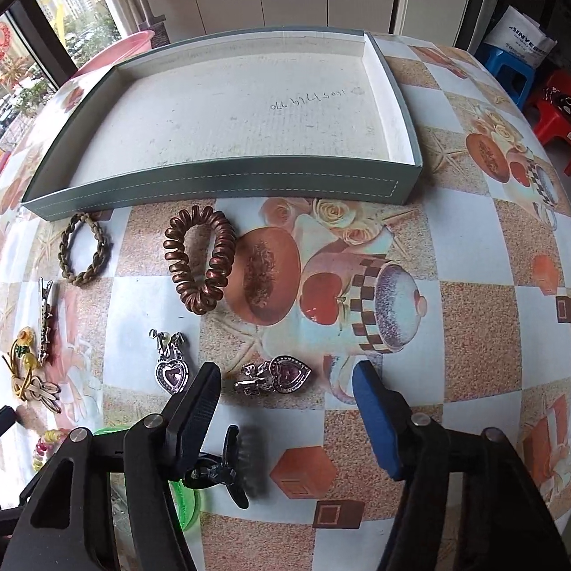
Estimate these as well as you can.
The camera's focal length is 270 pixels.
Find an empty green tray and give the pixel. If it isn't there, say 'unknown'. x=222, y=185
From this photo, how wide is the purple heart brooch @ x=280, y=376? Answer in a sentence. If it isn't there, say 'unknown'. I'd estimate 0.6 in.
